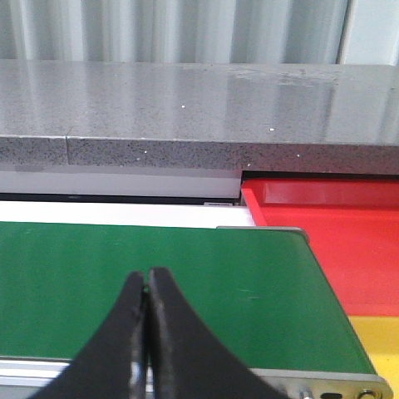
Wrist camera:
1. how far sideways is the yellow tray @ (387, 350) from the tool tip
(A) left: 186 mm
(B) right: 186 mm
B
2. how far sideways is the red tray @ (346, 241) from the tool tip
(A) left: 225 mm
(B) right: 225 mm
B
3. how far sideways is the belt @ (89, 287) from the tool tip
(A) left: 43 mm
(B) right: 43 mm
A
